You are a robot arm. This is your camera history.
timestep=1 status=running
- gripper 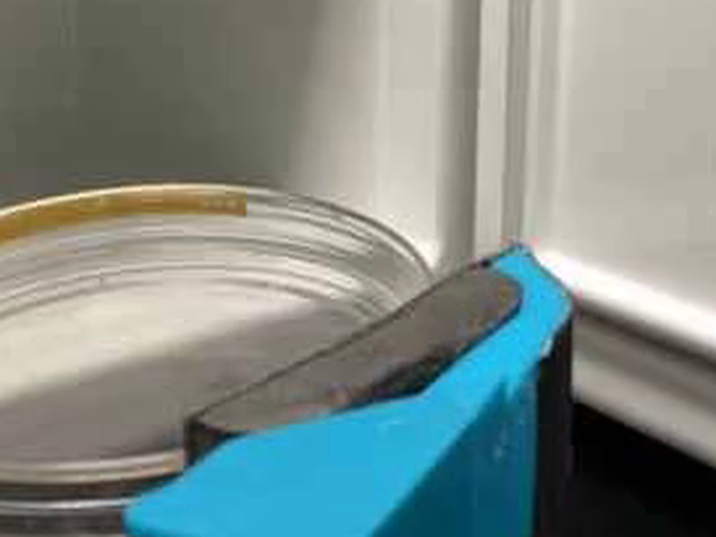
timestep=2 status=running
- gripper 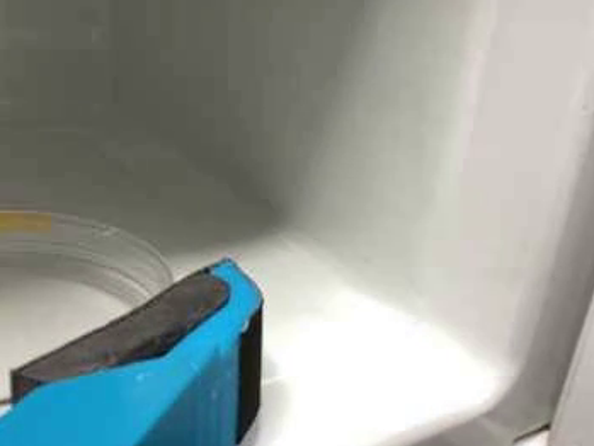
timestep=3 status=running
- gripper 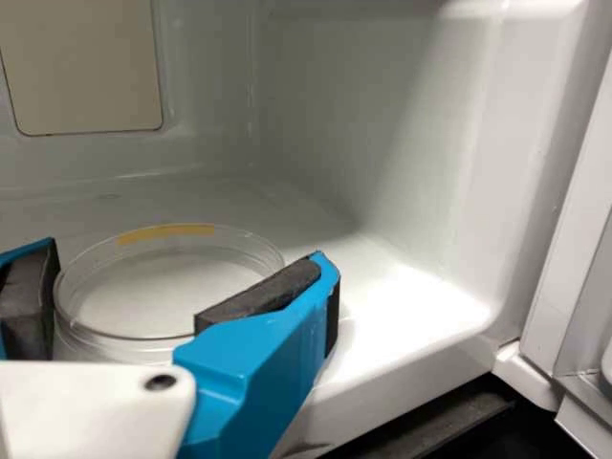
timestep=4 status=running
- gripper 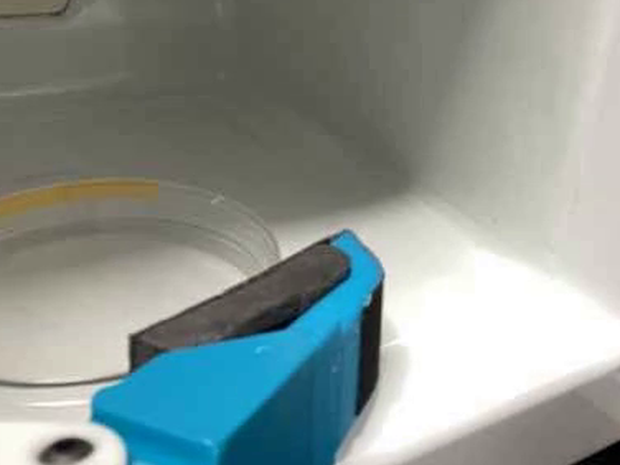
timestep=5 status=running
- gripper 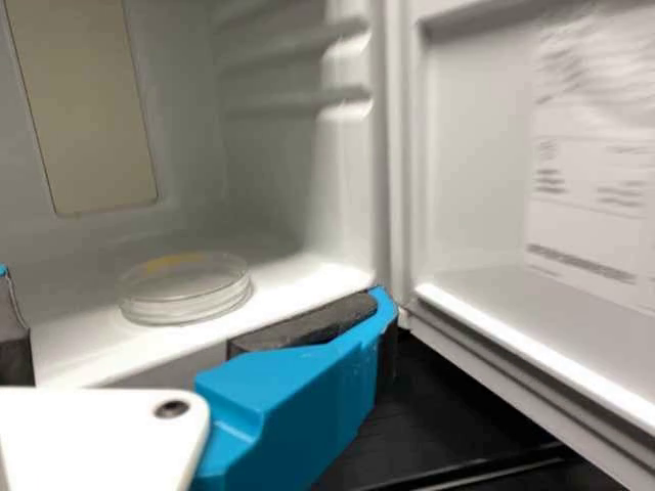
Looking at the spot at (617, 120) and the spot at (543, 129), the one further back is the spot at (543, 129).
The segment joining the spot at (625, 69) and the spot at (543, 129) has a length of 4 cm.
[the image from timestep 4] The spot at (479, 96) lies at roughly 24 cm from the camera.
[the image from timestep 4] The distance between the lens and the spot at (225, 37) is 38 cm.
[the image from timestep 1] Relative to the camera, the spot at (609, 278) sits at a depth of 41 cm.
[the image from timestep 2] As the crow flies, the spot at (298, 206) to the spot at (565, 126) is 11 cm.
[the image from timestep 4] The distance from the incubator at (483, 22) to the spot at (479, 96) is 2 cm.
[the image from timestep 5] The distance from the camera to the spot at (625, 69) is 17 cm.
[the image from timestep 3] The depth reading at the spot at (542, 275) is 18 cm.
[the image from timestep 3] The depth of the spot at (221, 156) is 39 cm.
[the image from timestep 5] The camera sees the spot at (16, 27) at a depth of 42 cm.
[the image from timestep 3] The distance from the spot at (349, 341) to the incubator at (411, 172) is 10 cm.
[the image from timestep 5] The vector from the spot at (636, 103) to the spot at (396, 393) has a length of 25 cm.
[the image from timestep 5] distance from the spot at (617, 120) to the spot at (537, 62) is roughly 5 cm
